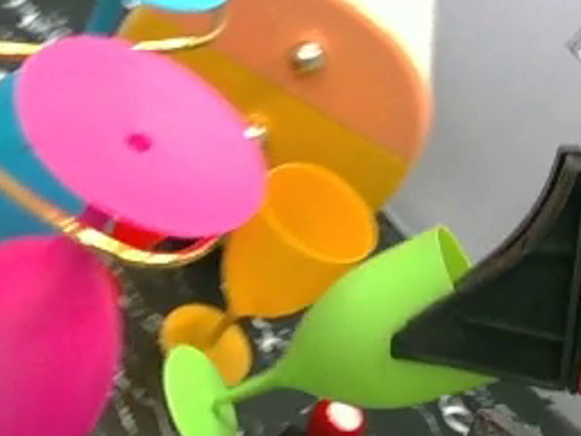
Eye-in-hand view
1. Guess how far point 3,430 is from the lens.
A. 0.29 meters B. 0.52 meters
A
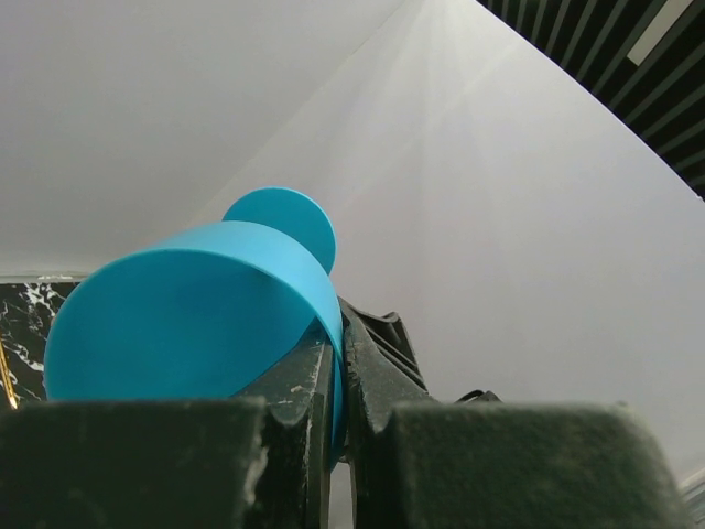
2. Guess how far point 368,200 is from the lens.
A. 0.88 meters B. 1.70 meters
A
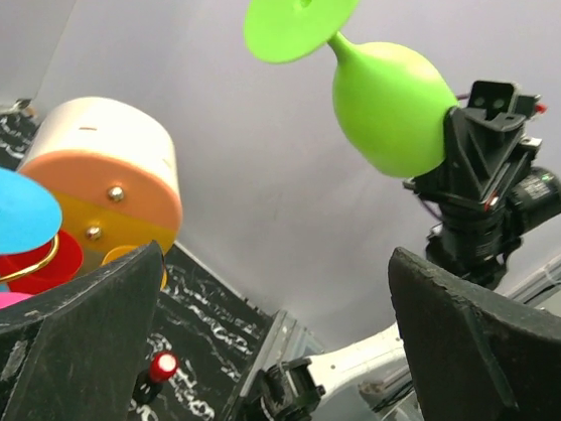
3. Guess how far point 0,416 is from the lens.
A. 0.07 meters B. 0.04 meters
A
